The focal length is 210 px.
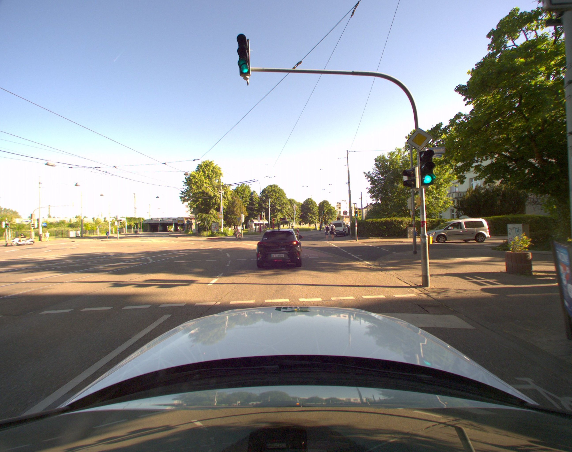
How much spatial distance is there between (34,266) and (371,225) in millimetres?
22960

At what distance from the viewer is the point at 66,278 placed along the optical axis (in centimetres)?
677

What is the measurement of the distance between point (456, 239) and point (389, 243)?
6.83 metres

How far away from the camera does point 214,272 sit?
7198 mm

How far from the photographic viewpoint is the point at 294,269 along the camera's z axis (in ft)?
24.3

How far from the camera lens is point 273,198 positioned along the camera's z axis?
5801 cm

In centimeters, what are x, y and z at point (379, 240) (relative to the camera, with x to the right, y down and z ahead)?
(824, 139, 1962)

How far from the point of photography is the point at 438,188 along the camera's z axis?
23188mm

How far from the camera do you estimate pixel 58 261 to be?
35.6 feet

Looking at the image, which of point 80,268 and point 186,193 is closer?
point 80,268

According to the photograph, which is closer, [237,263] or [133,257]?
[237,263]

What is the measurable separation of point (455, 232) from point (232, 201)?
41.2 metres

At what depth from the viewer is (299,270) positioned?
7.27 m

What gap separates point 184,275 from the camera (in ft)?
22.4

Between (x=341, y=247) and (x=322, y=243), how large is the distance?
325cm

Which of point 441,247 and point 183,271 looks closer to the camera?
point 183,271

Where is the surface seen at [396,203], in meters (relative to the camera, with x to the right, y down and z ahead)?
(12.25, -2.41, 24.54)

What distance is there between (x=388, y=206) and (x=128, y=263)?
25.0 meters

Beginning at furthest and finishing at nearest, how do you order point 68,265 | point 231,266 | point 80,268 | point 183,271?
1. point 68,265
2. point 80,268
3. point 231,266
4. point 183,271

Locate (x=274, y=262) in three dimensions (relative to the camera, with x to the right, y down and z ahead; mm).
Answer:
(-550, 1309, 7454)

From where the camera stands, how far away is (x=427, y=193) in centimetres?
2256

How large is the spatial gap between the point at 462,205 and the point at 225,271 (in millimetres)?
34790

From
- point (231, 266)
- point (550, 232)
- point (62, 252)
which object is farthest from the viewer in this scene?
point (62, 252)
